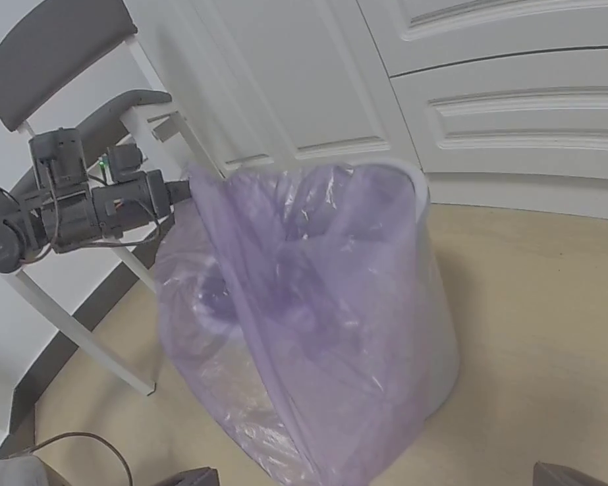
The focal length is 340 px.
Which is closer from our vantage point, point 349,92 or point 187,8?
point 349,92

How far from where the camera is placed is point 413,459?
12.01 inches

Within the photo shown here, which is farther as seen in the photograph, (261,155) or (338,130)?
(261,155)

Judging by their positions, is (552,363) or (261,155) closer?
(552,363)

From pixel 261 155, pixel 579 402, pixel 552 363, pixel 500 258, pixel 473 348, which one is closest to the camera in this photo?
pixel 579 402

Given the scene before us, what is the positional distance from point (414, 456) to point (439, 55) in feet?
1.72

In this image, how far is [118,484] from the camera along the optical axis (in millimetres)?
500

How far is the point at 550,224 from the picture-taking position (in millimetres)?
457

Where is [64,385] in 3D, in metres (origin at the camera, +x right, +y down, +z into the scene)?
(-0.813, 0.427, 0.964)

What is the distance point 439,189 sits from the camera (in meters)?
0.62

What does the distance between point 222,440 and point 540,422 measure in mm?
441

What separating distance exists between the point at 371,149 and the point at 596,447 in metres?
0.61

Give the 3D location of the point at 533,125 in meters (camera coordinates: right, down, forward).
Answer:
(0.310, -0.177, 0.403)

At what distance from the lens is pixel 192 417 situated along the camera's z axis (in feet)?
1.77

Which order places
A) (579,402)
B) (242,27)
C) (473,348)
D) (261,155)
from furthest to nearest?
(261,155), (242,27), (473,348), (579,402)

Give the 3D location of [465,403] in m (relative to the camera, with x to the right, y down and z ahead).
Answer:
(0.178, 0.177, 0.323)

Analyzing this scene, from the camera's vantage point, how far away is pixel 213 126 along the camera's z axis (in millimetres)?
1028

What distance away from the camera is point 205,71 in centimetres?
85.2

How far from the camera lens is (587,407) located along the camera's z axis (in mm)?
240

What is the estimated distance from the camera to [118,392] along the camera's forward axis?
73.5 cm

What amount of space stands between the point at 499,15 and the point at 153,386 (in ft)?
2.83

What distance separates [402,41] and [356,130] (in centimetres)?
21.7

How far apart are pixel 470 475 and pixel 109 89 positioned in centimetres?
135.8
